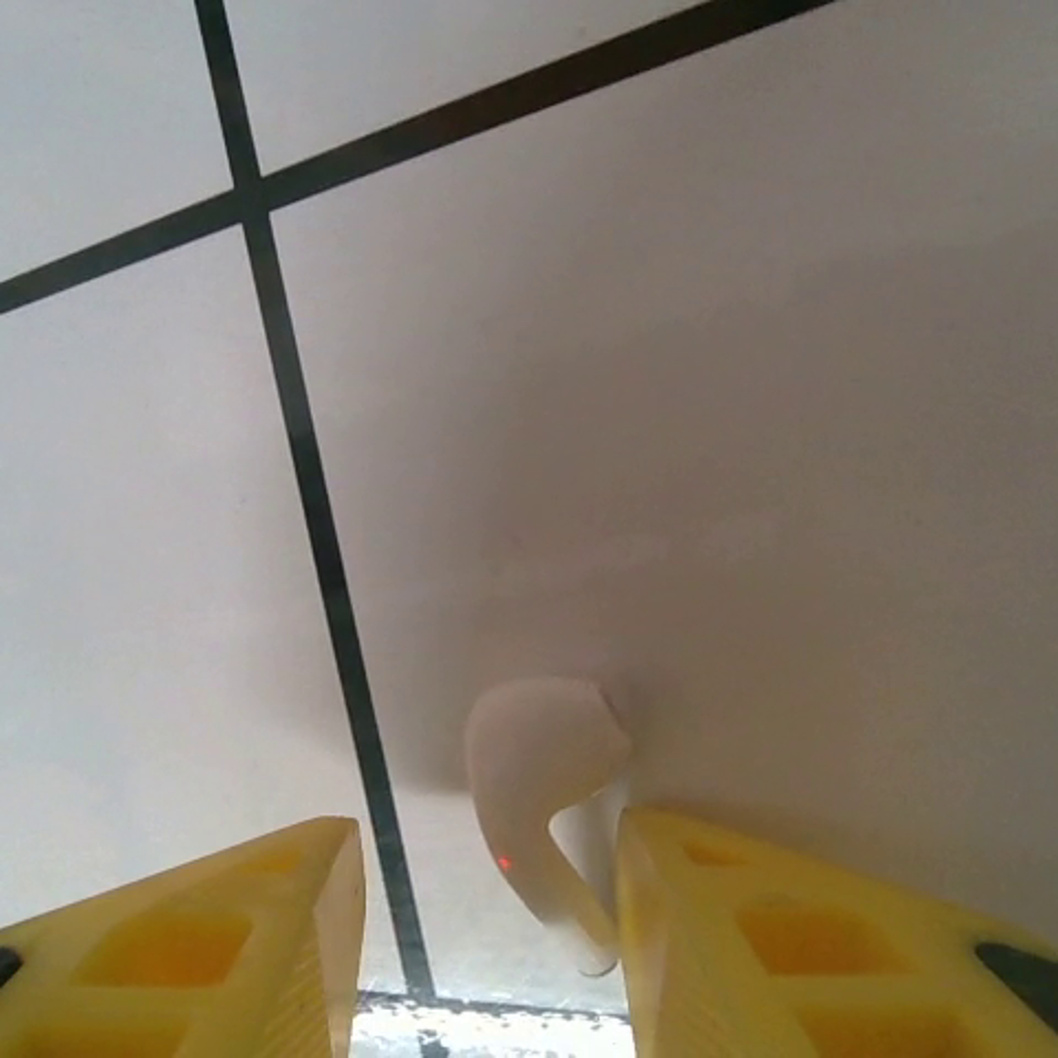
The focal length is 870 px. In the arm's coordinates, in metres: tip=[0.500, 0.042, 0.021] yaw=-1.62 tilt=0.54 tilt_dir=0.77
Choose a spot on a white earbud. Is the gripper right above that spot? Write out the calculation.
White earbud: at (547, 743)
Where the gripper would land: (490, 859)
Offset right in the picture ≈ 0.005 m
Offset up in the picture ≈ 0.012 m
Picture right, in the arm's axes = (cos(yaw), sin(yaw)) = (cos(-1.62), sin(-1.62)) = (-0.049, -0.999)
Picture up, in the arm's axes = (-sin(yaw), cos(yaw)) = (0.999, -0.049)
Move = offset right · picture right + offset up · picture up = 0.005 · (-0.049, -0.999) + 0.012 · (0.999, -0.049) = (0.012, -0.006) m
Goal = tip + move = (0.500, 0.042) + (0.012, -0.006) = (0.512, 0.036) m
Distance to move = √(0.012² + (-0.006)²) = 0.013 m
Lined up (within 0.02 m)? 0.013 < 0.02, so yes
